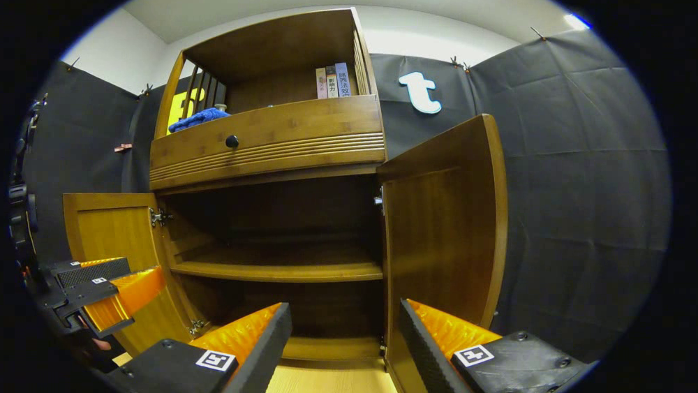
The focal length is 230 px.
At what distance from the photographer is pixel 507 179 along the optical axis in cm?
85.5

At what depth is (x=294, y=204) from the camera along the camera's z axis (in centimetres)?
80.2

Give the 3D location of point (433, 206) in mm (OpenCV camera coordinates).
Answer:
(79, 10, 199)

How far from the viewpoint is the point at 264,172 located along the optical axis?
395 mm

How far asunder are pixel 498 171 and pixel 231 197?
0.867 meters

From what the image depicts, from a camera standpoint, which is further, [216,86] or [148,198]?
[216,86]

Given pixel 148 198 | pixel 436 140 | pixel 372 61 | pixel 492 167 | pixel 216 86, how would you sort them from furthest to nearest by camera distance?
pixel 372 61, pixel 216 86, pixel 148 198, pixel 436 140, pixel 492 167

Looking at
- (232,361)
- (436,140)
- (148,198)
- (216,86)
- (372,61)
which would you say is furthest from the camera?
(372,61)

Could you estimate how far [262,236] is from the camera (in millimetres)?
792

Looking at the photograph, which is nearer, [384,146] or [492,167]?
[492,167]

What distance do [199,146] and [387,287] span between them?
508 millimetres

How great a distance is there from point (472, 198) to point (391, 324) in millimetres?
372

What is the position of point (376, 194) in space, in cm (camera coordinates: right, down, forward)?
(5.3, -0.5, 42.2)

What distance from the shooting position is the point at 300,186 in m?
0.803

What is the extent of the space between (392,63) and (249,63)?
731mm

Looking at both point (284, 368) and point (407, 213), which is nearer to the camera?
point (407, 213)

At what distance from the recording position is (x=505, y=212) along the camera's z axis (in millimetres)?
111

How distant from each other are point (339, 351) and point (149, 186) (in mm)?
698

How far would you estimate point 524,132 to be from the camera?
2.423 ft

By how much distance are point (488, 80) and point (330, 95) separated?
93.3 centimetres

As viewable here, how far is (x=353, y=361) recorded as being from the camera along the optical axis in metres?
0.493

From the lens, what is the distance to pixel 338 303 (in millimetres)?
747

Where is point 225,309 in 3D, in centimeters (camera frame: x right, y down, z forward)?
(-45.7, 47.6, 63.8)
